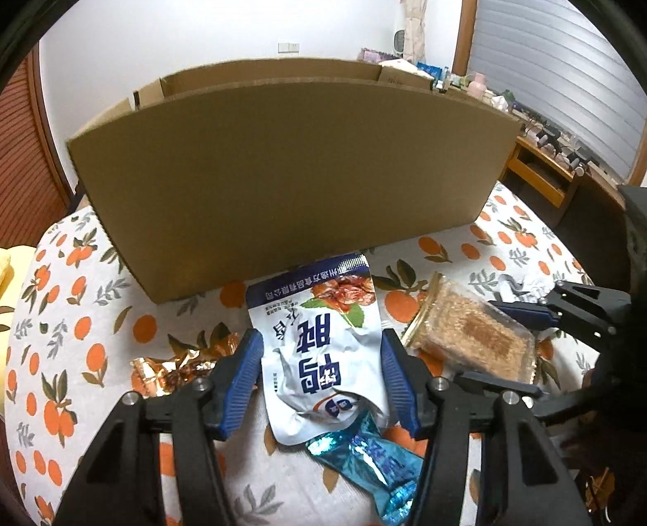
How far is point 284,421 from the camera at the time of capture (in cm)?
9.8

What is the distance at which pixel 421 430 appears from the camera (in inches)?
2.37

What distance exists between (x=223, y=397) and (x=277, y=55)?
2140mm

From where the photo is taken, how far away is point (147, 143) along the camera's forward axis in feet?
0.243

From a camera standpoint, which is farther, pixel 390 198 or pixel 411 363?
pixel 390 198

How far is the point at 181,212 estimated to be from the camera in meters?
0.106

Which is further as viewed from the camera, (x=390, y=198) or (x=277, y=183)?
(x=390, y=198)

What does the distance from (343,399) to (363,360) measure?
20 mm

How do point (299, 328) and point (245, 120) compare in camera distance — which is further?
point (299, 328)

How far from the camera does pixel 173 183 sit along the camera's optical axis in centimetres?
9.3

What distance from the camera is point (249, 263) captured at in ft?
0.502

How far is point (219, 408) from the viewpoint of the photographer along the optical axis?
0.215 ft

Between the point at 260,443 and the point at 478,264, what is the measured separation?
214 millimetres

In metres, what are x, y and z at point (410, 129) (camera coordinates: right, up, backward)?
(0.047, 0.073, -0.119)

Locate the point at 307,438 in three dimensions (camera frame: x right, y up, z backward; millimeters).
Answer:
(-7, -80, -95)

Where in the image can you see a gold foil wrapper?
(175,366)

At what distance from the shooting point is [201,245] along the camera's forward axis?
0.126 meters

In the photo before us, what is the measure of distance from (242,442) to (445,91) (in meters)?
1.930

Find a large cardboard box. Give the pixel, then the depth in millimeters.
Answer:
(291, 176), 117 millimeters

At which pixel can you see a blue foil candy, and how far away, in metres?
(365, 461), 0.085 metres
